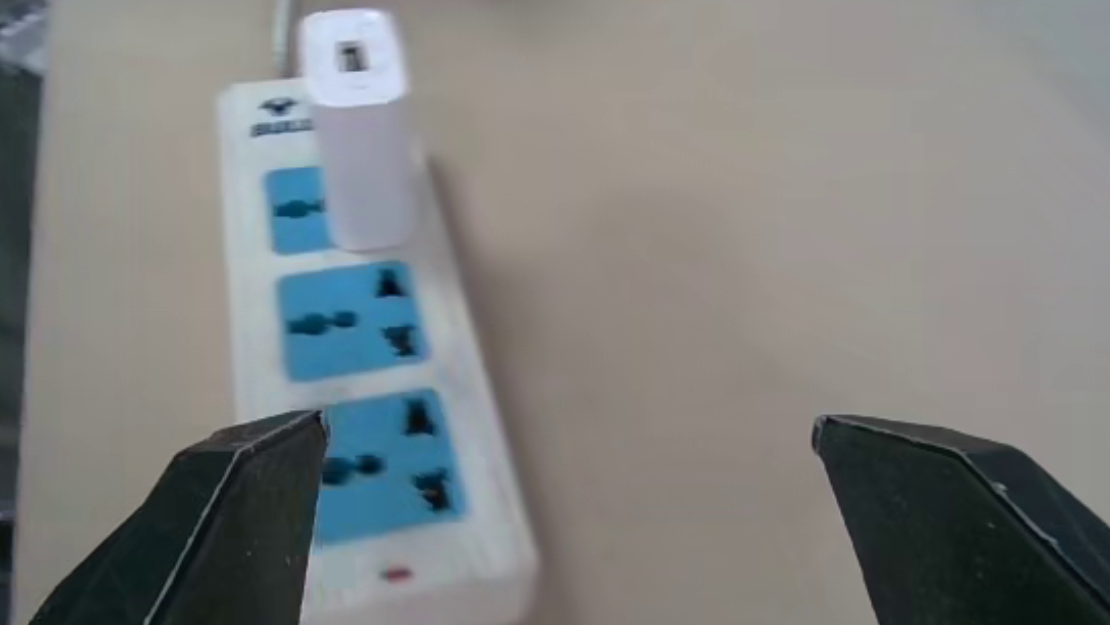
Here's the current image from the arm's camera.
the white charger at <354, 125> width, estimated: 2.2 centimetres
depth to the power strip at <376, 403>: 18.8 centimetres
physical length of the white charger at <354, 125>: 6.0 centimetres
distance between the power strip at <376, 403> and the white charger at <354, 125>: 6.5 centimetres
